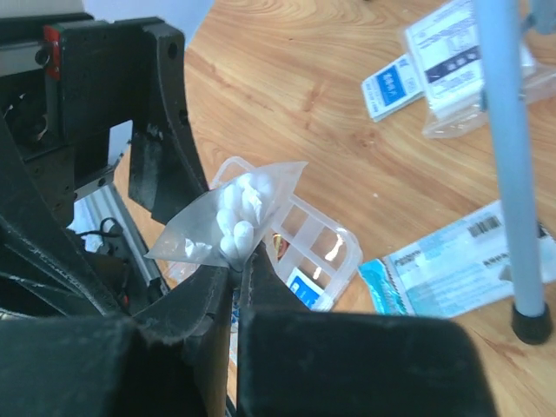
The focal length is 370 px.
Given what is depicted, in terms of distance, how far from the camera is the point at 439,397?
0.099 ft

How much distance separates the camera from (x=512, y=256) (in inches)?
7.57

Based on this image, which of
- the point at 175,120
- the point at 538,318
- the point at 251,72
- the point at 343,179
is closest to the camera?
the point at 175,120

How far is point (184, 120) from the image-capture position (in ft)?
0.611

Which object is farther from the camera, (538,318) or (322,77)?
(322,77)

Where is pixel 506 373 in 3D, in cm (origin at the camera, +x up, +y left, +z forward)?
(-10.1, -13.9, 23.8)

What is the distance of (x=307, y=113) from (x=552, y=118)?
0.212m

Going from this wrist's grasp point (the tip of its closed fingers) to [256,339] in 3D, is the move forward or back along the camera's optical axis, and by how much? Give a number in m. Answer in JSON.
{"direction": "back", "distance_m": 0.116}

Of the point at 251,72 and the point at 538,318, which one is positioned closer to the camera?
the point at 538,318

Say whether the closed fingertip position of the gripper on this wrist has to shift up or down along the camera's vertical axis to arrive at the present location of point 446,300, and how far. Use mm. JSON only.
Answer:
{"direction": "down", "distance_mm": 46}

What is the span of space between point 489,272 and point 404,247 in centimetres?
6.0

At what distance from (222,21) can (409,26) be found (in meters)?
0.336

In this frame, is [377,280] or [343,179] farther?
[343,179]

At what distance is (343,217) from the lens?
0.340 m

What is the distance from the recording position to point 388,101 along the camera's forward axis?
0.338 meters

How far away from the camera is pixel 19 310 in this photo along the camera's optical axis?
147 millimetres

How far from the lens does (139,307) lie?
0.471 m

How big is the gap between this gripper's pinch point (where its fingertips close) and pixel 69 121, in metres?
0.089

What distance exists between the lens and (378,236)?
315 millimetres

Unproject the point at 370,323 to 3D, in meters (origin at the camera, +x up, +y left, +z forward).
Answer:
(-0.010, -0.008, 0.034)

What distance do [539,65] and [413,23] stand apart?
12.9 cm

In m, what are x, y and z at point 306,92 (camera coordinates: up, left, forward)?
(0.128, -0.030, 0.412)

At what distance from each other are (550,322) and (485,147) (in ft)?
0.415

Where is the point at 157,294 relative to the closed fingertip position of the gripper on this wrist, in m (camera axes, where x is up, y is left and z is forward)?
(-0.093, 0.136, 0.316)

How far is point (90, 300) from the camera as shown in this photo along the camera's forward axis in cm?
13.5

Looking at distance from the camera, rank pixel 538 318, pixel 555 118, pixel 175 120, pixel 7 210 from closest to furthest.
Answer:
pixel 7 210
pixel 175 120
pixel 538 318
pixel 555 118

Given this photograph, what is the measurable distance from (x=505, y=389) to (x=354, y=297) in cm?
11.3
